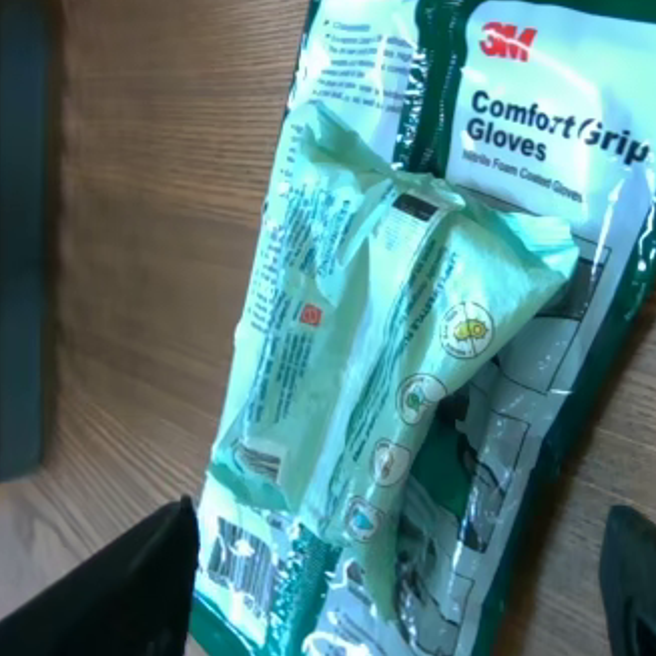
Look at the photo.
How far should the hand move laterally to line up with the barcode at column 241, row 570, in m? Count right as positive. -0.061
how far forward must the claw go to be level with the package at column 522, row 61
(Unit: m) 0.091
Guess how far the packet at column 408, row 275 is from the lens. (Unit: m) 0.149
Relative to the TCP, is the package at column 522, row 61 off to the right? Yes.
what's the forward distance to the barcode at column 241, row 570 from the fingertips along the gripper's axis
(Unit: m) 0.109
I'd like to know the vertical offset, gripper frame, from my fingers' line to the package at column 522, row 61. (Unit: m) Count up as positive. +0.058
